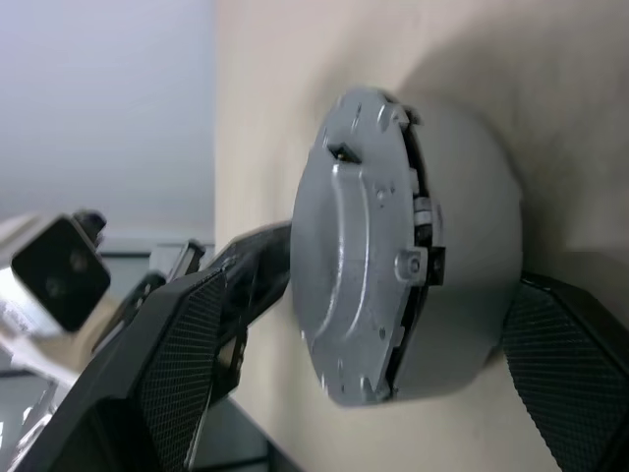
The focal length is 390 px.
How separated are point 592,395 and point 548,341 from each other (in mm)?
11

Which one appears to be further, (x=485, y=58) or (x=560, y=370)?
(x=485, y=58)

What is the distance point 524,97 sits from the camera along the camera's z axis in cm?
10.0

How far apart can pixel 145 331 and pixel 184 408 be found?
0.017 metres

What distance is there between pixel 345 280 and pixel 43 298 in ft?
0.416

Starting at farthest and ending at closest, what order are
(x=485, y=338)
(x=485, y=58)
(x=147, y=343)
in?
(x=485, y=58) → (x=485, y=338) → (x=147, y=343)

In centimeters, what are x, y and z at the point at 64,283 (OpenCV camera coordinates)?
(-10.3, 1.9, 16.0)

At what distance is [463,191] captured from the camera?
0.077 meters

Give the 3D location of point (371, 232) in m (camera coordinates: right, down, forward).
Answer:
(0.014, -0.001, 0.085)

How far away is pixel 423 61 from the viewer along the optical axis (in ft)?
0.452

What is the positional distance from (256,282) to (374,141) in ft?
0.267

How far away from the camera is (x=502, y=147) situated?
0.106 m

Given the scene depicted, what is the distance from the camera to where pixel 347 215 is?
0.090m

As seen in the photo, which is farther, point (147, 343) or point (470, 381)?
point (470, 381)

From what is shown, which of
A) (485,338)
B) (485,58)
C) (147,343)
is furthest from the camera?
(485,58)

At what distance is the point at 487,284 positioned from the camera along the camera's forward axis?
78mm

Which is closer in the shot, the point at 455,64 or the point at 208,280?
the point at 208,280

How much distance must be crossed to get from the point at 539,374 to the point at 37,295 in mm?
166

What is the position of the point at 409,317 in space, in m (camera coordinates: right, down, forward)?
(0.020, 0.016, 0.077)

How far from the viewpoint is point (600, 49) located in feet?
0.279

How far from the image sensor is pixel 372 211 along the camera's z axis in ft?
0.279

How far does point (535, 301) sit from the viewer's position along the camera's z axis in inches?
2.98
